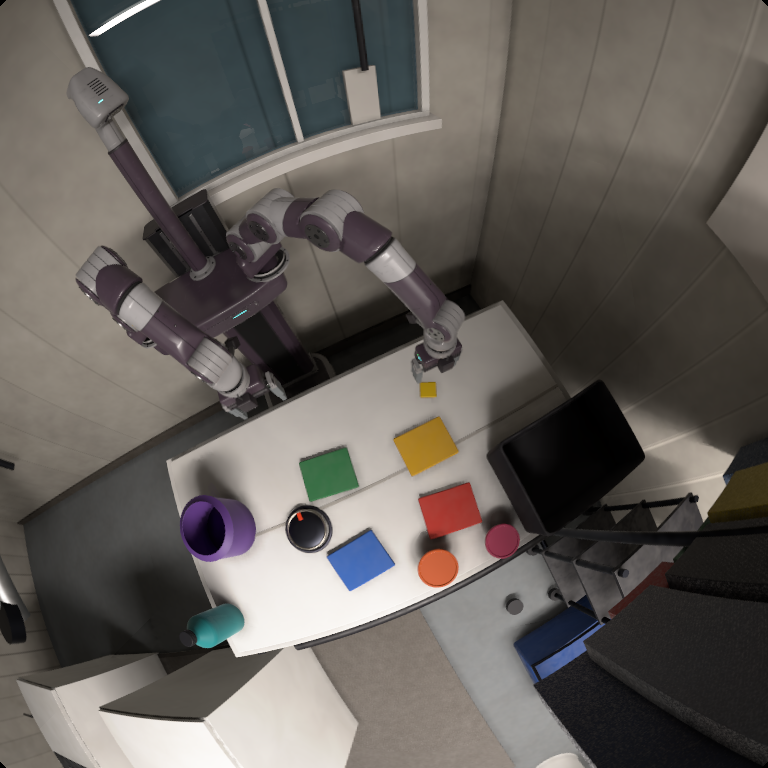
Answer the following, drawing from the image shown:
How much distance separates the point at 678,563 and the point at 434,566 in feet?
1.95

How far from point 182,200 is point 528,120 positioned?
1241mm

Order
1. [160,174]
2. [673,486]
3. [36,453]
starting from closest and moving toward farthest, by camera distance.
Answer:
[160,174] < [673,486] < [36,453]

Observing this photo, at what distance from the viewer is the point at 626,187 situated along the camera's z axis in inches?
26.33

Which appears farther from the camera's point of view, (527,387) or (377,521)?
(527,387)

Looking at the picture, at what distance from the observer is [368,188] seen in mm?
1097

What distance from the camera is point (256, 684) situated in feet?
2.63

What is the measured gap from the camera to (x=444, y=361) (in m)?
0.68

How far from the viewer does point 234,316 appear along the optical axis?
0.77 metres

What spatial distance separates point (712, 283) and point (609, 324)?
0.51 metres

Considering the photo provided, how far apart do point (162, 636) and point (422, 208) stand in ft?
9.96

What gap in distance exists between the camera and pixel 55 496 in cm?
168.7

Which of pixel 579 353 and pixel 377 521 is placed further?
pixel 579 353

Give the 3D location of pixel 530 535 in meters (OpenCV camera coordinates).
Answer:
(0.417, 0.431, 0.790)

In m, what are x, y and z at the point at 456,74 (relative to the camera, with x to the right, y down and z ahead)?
(0.252, -1.076, 0.742)

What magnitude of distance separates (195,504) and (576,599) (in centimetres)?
170.1

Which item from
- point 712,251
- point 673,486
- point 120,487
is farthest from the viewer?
point 120,487

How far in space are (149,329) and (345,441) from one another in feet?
2.05

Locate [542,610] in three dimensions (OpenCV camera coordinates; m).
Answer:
(0.882, 1.260, 1.347)

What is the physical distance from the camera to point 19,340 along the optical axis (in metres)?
0.71

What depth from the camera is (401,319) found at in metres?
2.02

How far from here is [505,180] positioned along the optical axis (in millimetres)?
1187

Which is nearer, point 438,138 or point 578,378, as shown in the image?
point 438,138
